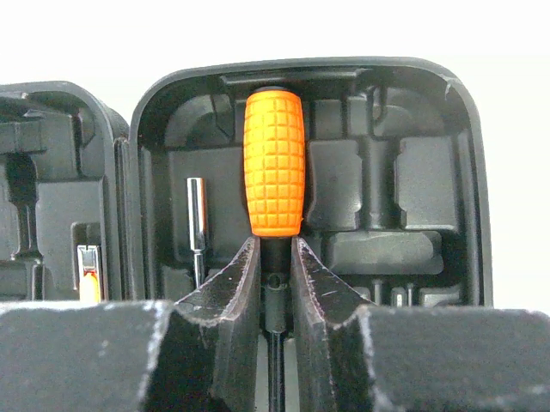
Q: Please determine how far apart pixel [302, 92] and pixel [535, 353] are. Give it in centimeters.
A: 14.6 cm.
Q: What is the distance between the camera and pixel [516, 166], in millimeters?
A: 154 mm.
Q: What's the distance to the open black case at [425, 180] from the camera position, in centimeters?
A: 15.3 cm.
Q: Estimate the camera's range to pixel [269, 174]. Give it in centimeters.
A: 14.9 cm.
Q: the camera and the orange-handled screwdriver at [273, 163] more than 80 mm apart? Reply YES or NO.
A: YES.
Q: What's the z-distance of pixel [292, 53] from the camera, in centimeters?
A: 16.6 cm.
